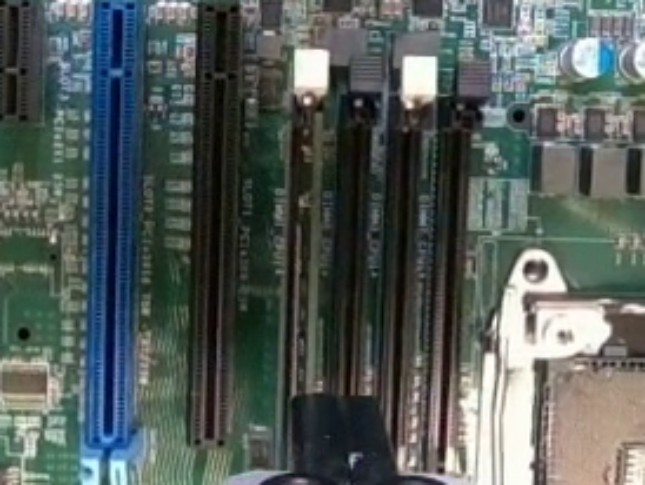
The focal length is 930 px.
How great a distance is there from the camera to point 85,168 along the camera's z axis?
0.625 feet

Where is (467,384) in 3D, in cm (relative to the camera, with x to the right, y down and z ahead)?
(3.0, 3.0, 20.2)

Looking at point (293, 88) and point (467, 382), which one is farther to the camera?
point (467, 382)

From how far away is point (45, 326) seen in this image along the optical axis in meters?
0.19

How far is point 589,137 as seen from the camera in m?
0.20

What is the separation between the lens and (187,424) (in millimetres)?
193

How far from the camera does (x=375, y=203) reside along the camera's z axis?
194 millimetres

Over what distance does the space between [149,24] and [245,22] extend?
0.066 ft

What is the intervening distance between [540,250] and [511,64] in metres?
0.04

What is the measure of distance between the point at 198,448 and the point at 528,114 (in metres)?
0.10

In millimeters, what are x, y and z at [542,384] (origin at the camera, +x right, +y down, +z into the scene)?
(46, 30, 202)

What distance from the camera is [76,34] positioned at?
186mm

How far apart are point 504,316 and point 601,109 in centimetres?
4.8

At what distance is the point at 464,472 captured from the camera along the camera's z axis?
8.04 inches

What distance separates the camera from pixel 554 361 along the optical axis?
201 mm

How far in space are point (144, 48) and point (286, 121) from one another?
1.29 inches

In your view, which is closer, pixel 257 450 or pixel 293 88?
pixel 293 88

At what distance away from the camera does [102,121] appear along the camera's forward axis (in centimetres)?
18.1

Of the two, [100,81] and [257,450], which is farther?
[257,450]

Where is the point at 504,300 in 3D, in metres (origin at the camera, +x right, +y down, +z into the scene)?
(0.038, 0.012, 0.199)

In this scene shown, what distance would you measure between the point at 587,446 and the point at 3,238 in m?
0.13
